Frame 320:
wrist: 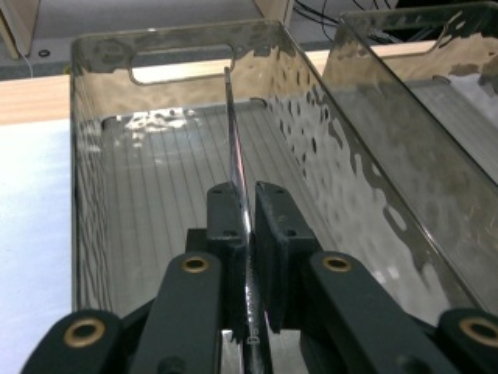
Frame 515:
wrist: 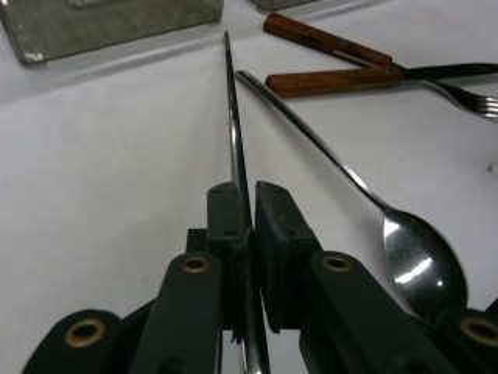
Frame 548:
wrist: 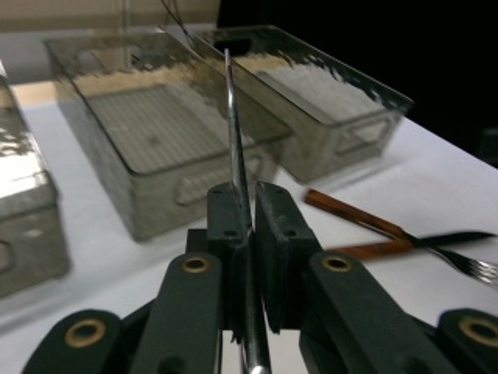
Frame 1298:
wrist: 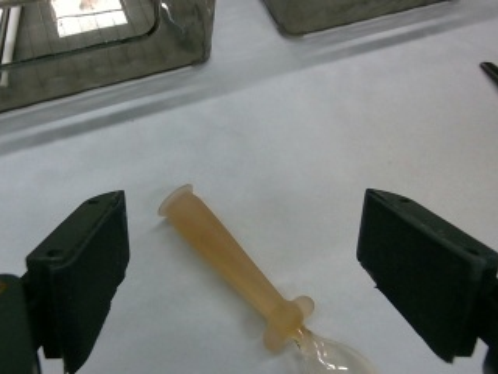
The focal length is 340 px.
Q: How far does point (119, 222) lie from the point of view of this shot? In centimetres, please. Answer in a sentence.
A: From where the picture was taken, point (119, 222) is about 8.5 centimeters away.
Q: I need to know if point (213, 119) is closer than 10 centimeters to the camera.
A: no
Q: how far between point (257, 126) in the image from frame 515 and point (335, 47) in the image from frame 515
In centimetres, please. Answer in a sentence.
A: The segment joining point (257, 126) in the image from frame 515 and point (335, 47) in the image from frame 515 has a length of 10.3 centimeters.
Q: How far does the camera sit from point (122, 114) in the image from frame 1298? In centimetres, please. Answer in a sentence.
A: Along the camera's viewing axis, point (122, 114) in the image from frame 1298 is 18.5 centimeters out.
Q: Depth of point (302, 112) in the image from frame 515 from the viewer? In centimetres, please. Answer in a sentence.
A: Seen from the camera, point (302, 112) in the image from frame 515 lies at a depth of 21.7 centimeters.
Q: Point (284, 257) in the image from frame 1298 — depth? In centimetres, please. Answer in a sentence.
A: The z-distance from the camera to point (284, 257) in the image from frame 1298 is 16.7 centimeters.
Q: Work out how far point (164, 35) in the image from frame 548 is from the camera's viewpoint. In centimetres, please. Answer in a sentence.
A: The distance from the camera to point (164, 35) in the image from frame 548 is 43.4 centimeters.
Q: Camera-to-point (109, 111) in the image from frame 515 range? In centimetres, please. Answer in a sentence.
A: Seen from the camera, point (109, 111) in the image from frame 515 lies at a depth of 18.8 centimeters.
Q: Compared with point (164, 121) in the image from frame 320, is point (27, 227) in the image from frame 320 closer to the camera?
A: yes
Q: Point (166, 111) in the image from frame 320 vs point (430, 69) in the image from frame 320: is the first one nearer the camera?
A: yes
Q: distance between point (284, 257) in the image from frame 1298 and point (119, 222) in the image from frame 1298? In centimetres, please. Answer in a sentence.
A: The actual distance between point (284, 257) in the image from frame 1298 and point (119, 222) in the image from frame 1298 is close to 9.9 centimeters.
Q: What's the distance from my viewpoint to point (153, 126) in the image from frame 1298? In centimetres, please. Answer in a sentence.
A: The image puts point (153, 126) in the image from frame 1298 at a depth of 18.5 centimeters.
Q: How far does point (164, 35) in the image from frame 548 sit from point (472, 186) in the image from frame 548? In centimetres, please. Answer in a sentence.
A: Measured point to point, point (472, 186) in the image from frame 548 and point (164, 35) in the image from frame 548 are 43.2 centimeters apart.
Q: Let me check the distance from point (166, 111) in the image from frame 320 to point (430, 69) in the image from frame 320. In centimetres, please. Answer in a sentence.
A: The vector from point (166, 111) in the image from frame 320 to point (430, 69) in the image from frame 320 has a length of 27.2 centimeters.
